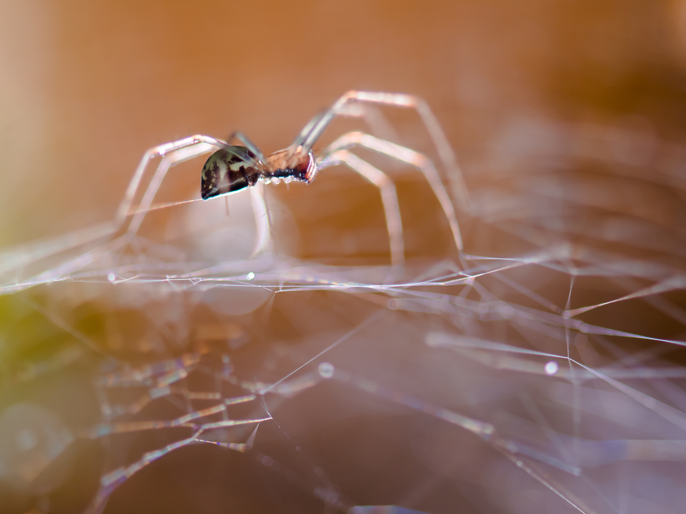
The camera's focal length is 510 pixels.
what length is the spider
(Unit: mm)
close to 12 millimetres
The spider — how wide is it in reality in mm?
7 millimetres
depth of the spider
(Unit: mm)
It's 20 millimetres away.
